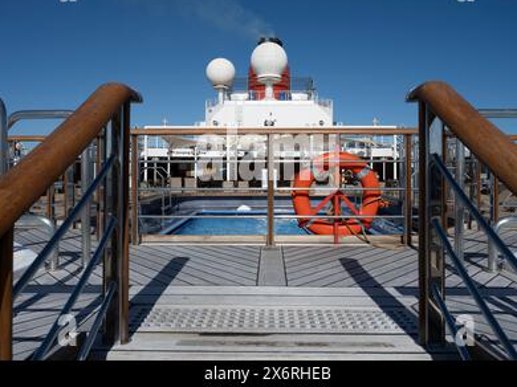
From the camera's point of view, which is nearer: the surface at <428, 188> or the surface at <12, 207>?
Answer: the surface at <12, 207>
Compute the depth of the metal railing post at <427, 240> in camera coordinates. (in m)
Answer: 2.01 meters
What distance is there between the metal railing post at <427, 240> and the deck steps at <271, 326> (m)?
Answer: 0.74 meters
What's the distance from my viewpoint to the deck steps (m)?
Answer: 2.20 meters
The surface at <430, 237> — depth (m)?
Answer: 2.00 meters
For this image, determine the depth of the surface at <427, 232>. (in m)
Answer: 2.01 meters
